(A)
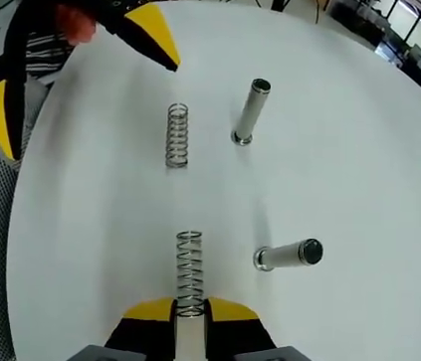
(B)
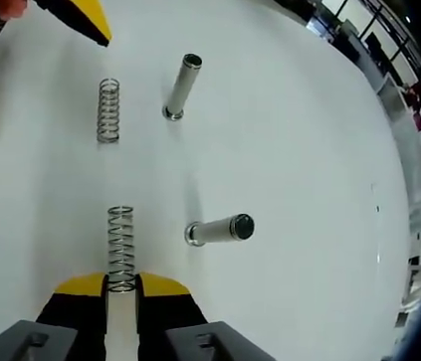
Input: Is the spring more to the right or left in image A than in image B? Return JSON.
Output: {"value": "right"}
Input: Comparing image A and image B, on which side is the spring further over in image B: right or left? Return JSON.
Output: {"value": "left"}
